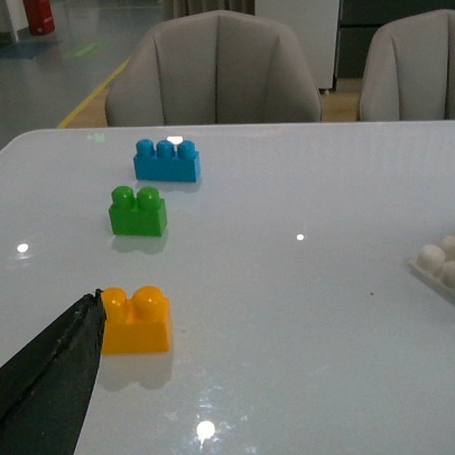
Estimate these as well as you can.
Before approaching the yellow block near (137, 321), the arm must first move 9.0cm left and 21.8cm down.
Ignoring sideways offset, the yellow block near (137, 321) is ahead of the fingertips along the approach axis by 20.0cm.
